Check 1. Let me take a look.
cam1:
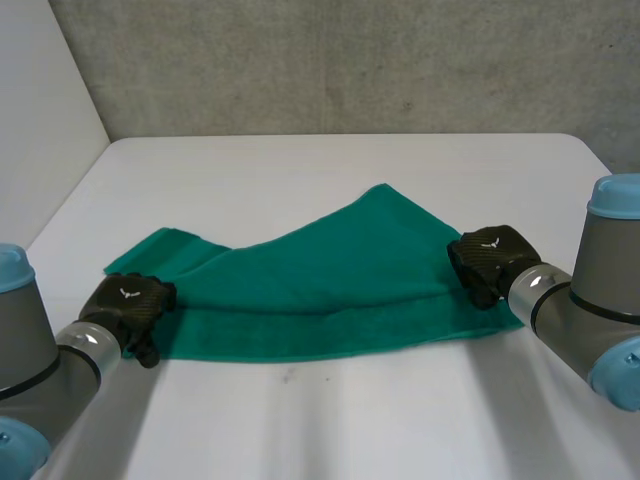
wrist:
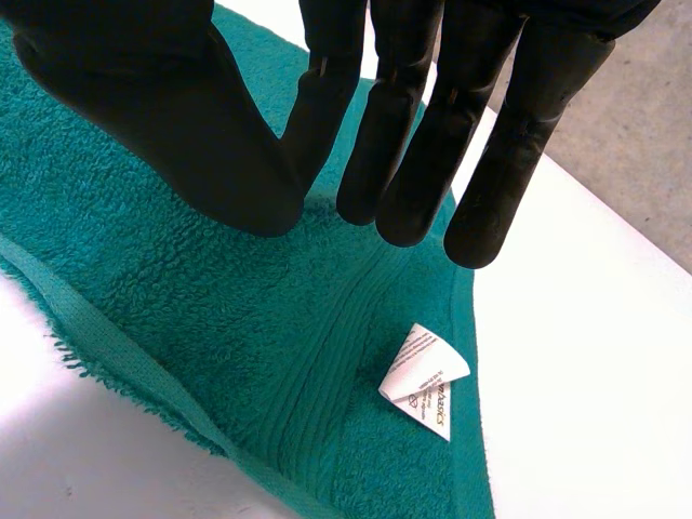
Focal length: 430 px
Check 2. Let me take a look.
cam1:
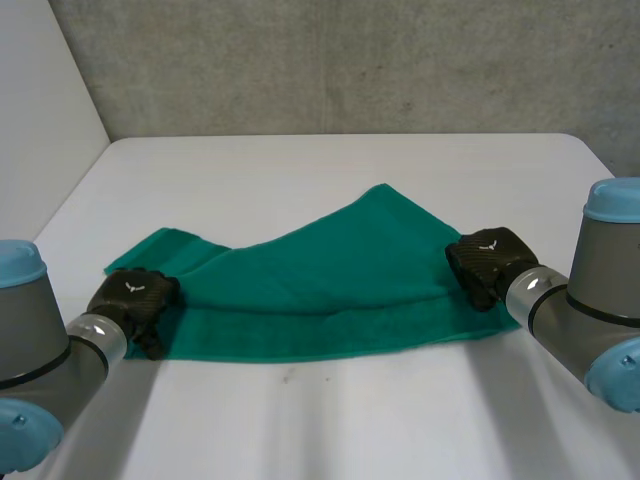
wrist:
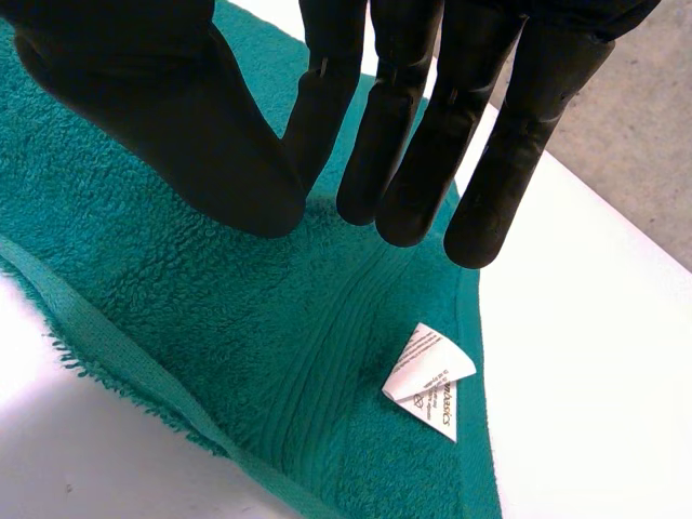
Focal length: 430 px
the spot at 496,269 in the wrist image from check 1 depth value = 343 mm
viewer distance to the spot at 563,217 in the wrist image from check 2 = 459 mm
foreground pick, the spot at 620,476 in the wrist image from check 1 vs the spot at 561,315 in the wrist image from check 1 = the spot at 620,476 in the wrist image from check 1
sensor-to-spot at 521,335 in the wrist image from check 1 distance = 305 mm
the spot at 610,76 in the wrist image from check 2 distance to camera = 528 mm
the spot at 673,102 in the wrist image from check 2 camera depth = 503 mm
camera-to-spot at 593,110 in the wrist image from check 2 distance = 551 mm
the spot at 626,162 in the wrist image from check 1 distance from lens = 551 mm
